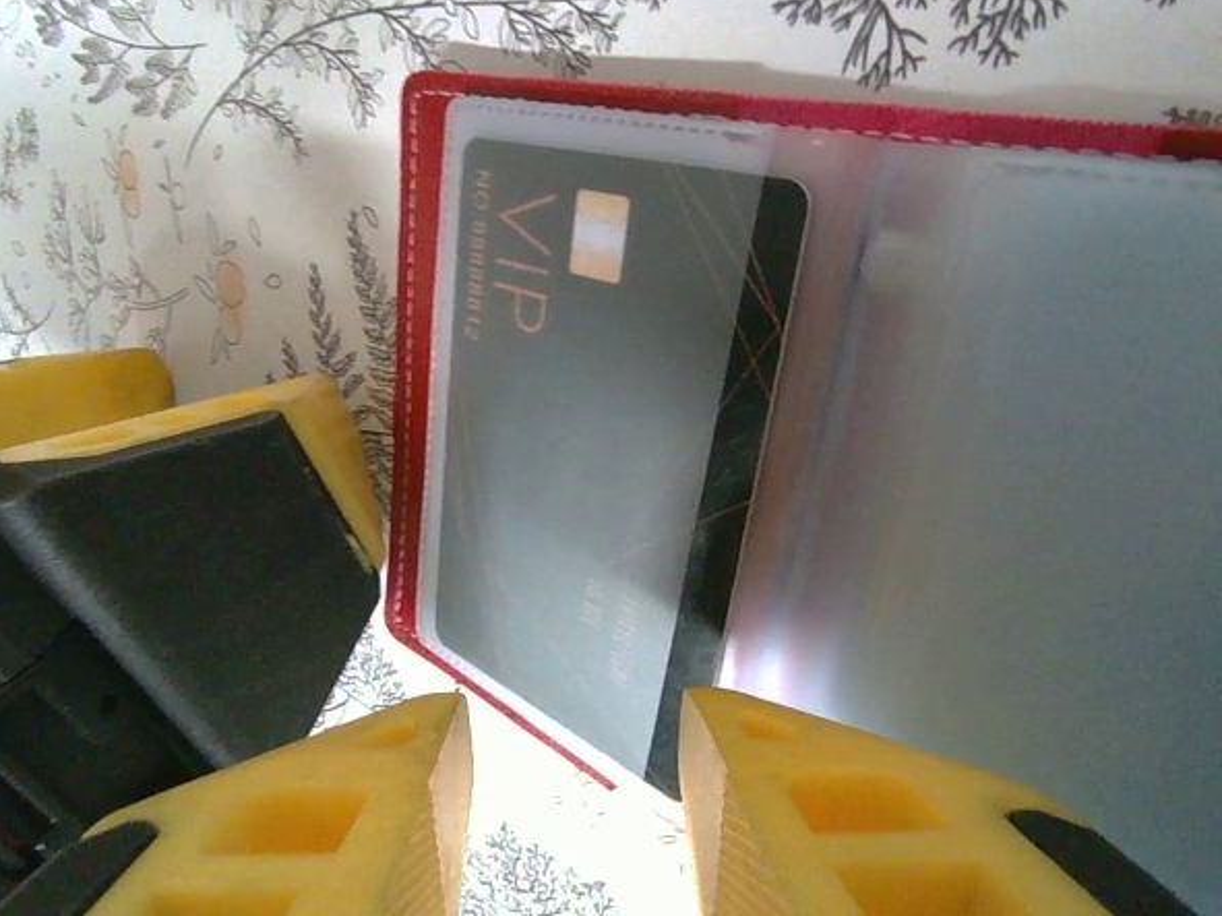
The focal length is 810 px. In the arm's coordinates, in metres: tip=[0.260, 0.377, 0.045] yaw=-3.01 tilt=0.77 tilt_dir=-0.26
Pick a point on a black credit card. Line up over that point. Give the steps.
Black credit card: at (623, 284)
Where the gripper would land: (689, 655)
Gap right in the image ≈ -0.011 m
Gap up in the image ≈ 0.050 m
Image right, in the arm's axes = (cos(yaw), sin(yaw)) = (cos(-3.01), sin(-3.01)) = (-0.991, -0.131)
Image up, in the arm's axes = (-sin(yaw), cos(yaw)) = (0.131, -0.991)
Move = gap right * image right + gap up * image up = -0.011 * (-0.991, -0.131) + 0.050 * (0.131, -0.991) = (0.017, -0.048) m
Goal = tip + move = (0.260, 0.377) + (0.017, -0.048) = (0.277, 0.329) m
Length of the move = sqrt(0.017^2 + (-0.048)^2) = 0.051 m
Already lined up (within 0.02 m)? 0.051 >= 0.02, so no
